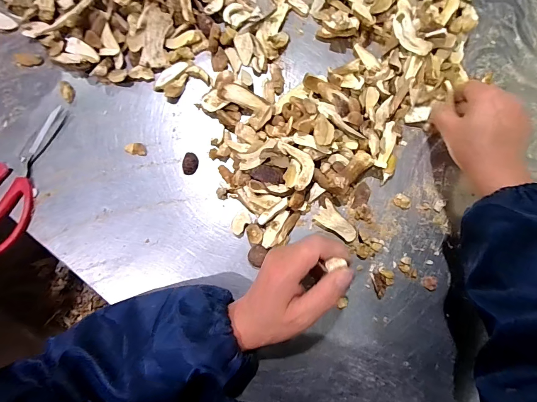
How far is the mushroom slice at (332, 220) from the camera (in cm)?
36.5
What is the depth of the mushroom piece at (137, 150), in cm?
39.5
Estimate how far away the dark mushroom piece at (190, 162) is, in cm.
38.6
